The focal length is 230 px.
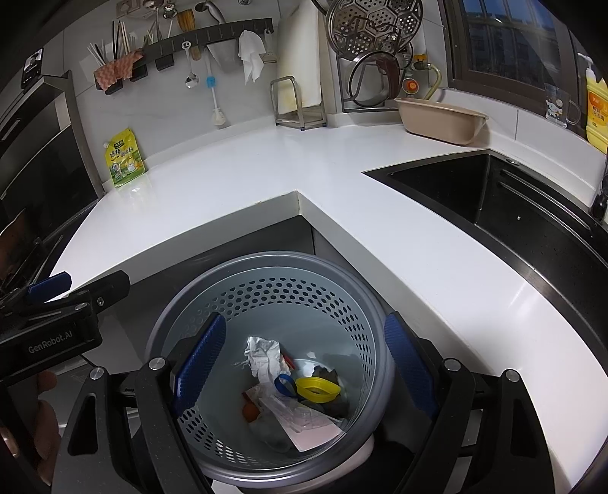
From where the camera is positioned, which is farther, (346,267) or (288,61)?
(288,61)

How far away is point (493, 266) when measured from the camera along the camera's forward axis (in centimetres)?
14.7

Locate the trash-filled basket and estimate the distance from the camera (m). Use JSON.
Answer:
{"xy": [213, 289], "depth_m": 0.297}

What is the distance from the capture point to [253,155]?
17.30 inches

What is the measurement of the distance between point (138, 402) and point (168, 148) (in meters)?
0.818

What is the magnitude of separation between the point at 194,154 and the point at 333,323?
61.9 cm

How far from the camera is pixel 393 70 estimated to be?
0.407 meters

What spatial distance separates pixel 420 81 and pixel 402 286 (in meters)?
0.743

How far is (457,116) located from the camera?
0.342 metres

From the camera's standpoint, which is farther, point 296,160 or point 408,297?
point 296,160

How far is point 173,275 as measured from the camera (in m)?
0.273

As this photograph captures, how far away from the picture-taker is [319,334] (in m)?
0.364

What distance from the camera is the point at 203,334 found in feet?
0.298

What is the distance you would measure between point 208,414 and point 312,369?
22.8 centimetres

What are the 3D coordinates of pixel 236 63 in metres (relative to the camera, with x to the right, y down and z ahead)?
(-0.224, -0.641, 0.540)

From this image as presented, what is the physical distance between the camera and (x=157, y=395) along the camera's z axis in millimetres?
53

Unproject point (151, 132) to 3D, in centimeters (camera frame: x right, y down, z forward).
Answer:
(-50.6, -41.7, 56.1)

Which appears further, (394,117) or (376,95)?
(394,117)
